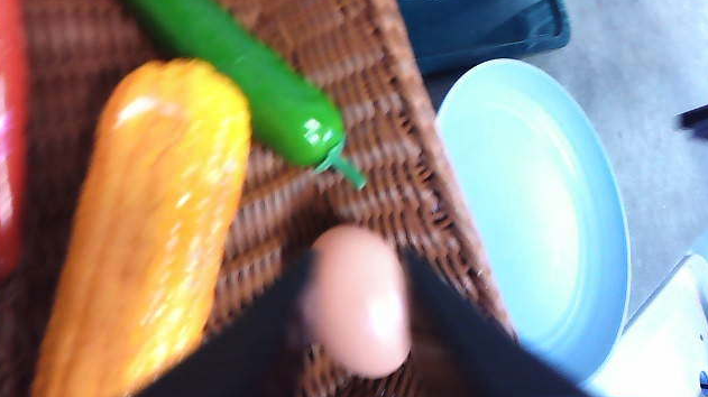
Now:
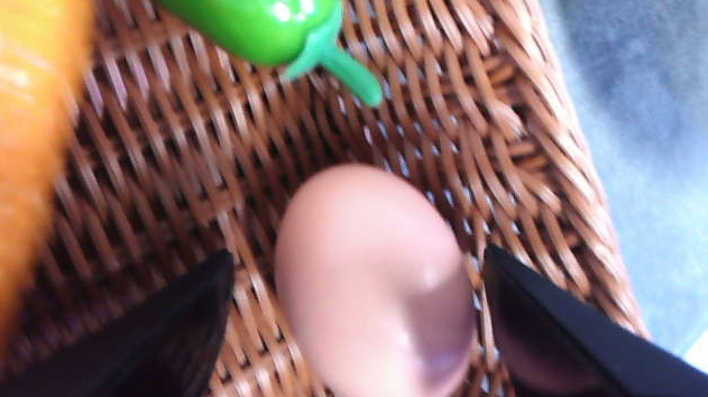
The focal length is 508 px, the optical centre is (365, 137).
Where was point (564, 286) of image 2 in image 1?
[465, 296]
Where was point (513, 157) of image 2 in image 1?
[434, 221]
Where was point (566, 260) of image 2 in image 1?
[465, 280]
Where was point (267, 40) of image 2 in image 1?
[306, 152]
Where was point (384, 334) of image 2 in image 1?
[367, 312]
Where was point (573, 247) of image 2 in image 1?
[468, 272]
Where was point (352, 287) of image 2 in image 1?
[349, 287]
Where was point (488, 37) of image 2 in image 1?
[418, 155]
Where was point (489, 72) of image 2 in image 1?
[419, 173]
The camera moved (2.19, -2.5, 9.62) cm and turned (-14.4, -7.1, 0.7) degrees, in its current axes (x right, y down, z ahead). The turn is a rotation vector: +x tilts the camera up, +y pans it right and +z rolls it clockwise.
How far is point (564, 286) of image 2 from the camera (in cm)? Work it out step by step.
Same point in image 1: (465, 296)
Lens distortion: small
Without the rotation = (465, 296) rotated by (14.4, 7.1, -0.7) degrees = (528, 165)
Shift in y = 165 − 286 = -121 px
Pixels from centre = 165 − 137 = 28 px
Depth = (focal length × move down − pixels from centre × move ahead) / shift = (508 × (-2.5) − 28 × 9.62) / (-121) = (-1270 − 269.36) / (-121) = -1539.36 / (-121) = 12.7 cm
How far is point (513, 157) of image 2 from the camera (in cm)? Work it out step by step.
Same point in image 1: (434, 221)
Lens distortion: small
Without the rotation = (434, 221) rotated by (14.4, 7.1, -0.7) degrees = (499, 92)
Shift in y = 92 − 157 = -65 px
Pixels from centre = 92 − 137 = -45 px
Depth = (focal length × move down − pixels from centre × move ahead) / shift = (508 × (-2.5) − (-45) × 9.62) / (-65) = (-1270 − (-432.9)) / (-65) = -837.1 / (-65) = 12.9 cm
